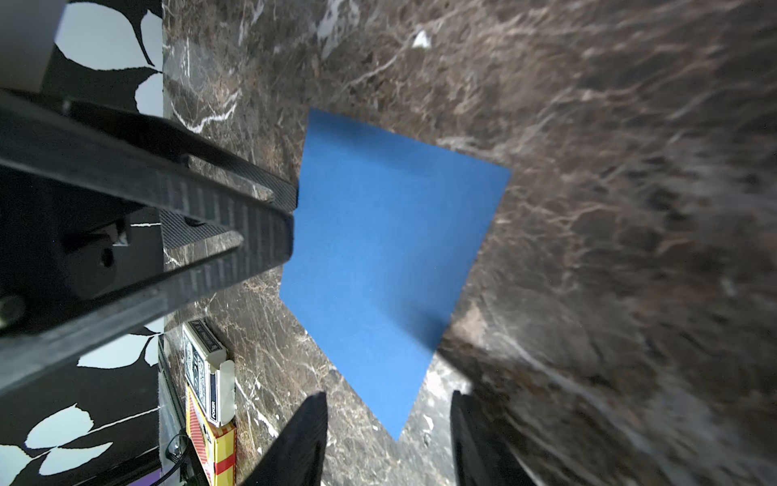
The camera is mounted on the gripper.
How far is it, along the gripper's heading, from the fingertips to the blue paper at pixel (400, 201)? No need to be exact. About 5 centimetres
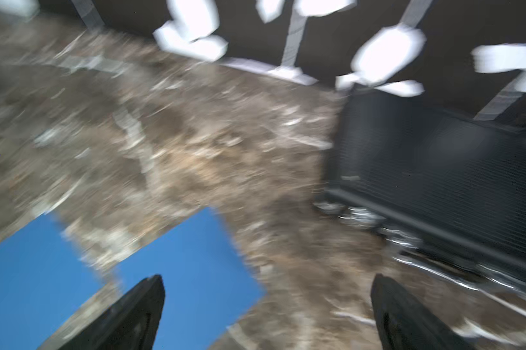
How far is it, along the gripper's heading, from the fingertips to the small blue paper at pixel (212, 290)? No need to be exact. About 9 centimetres
